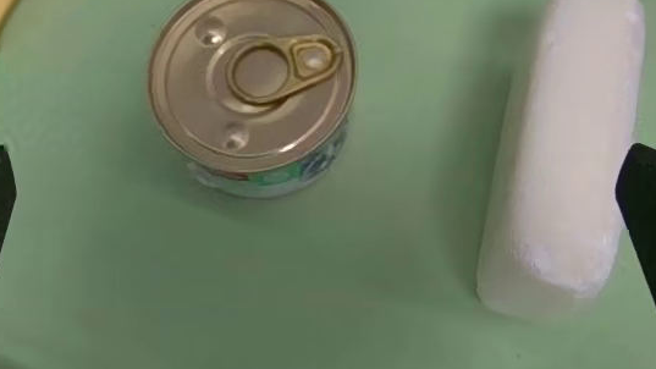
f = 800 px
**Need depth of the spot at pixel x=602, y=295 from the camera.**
About 26 cm.

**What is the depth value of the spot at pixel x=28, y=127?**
Depth: 29 cm.

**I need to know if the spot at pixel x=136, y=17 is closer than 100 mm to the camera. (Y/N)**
N

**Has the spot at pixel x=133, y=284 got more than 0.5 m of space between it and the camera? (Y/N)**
N

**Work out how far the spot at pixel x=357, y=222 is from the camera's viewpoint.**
Its depth is about 27 cm.

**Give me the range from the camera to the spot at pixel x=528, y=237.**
Roughly 20 cm.

